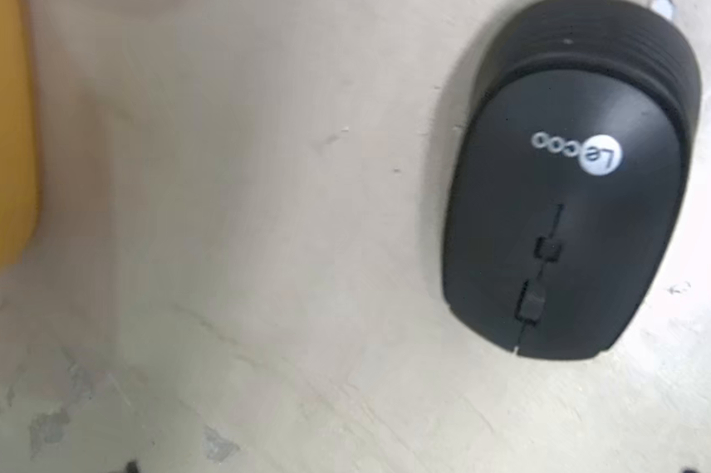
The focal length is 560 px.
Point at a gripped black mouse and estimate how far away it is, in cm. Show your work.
Pixel: (587, 85)
Edges: (459, 152), (680, 203)
Size in the image = sqrt((680 - 459)**2 + (203 - 152)**2) = 227 px
Real size ~ 5.4 cm
Depth = focal length * real size / size in the image = 560 * 5.4 / 227 = 13.3 cm
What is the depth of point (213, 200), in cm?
19.6
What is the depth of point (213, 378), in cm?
22.1
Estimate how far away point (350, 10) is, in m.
0.16
